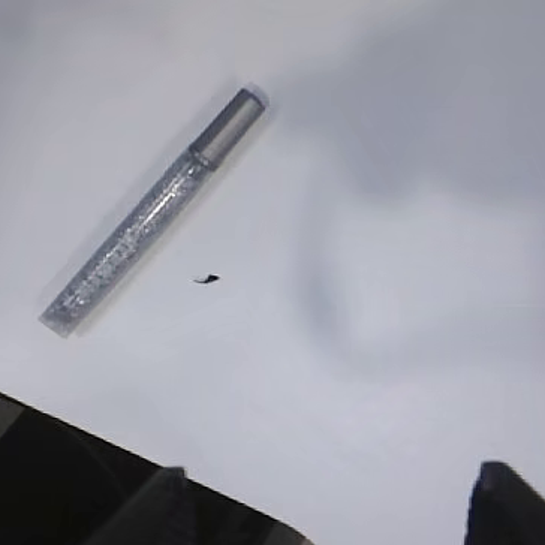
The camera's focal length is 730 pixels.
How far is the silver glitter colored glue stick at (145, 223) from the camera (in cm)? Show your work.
Physical size ≈ 12.9 cm
Endpoints: (53, 329), (257, 95)
Size in pixels = √((257 - 53)² + (329 - 95)²) = 310 px
Depth = focal length × physical size / size in pixels = 730 × 12.9 / 310 = 30.4 cm
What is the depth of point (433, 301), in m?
0.301
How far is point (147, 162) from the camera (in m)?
0.304
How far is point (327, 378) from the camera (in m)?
0.312
